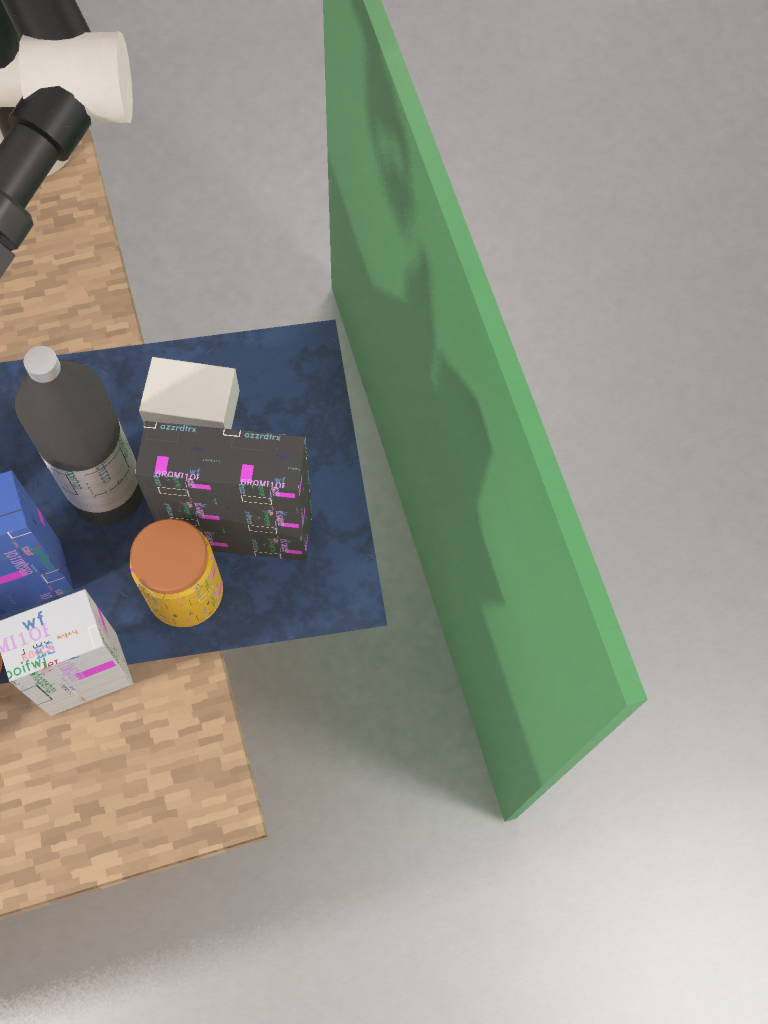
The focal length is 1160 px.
The width of the jar at (176, 572) is 0.083 metres.
The actual distance between the bottle at (78, 436) and the jar at (176, 572) is close to 0.169 metres.
The range from the camera to the bottle at (78, 436) is 1.127 metres.
The distance between the lens and the jar at (176, 572) is 1.183 metres.
